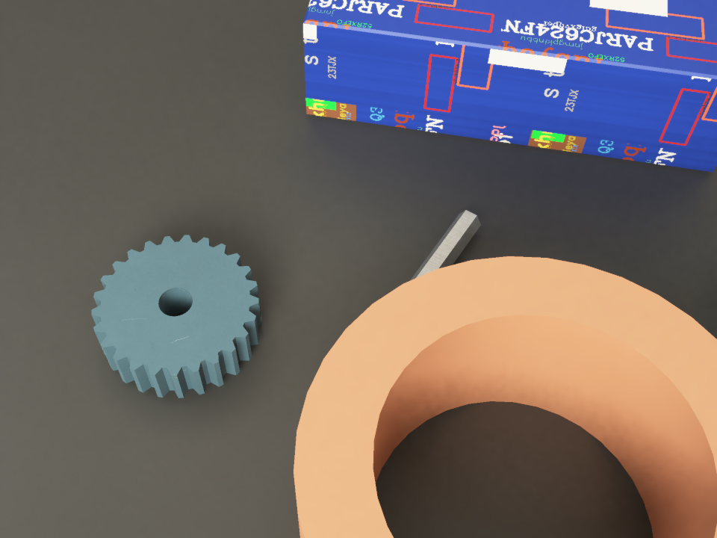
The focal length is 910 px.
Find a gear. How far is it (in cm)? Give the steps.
Position in the image: (184, 338)
Opposite edges: (102, 348), (256, 282)
Size in the image = √((256 − 102)² + (348 − 282)²) = 168 px
Real size ≈ 4.7 cm
Distance = focal length × real size ÷ size in the image = 910 × 4.7 ÷ 168 = 25.5 cm
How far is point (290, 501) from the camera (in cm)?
24.4
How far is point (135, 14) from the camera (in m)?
0.35
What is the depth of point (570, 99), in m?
0.30
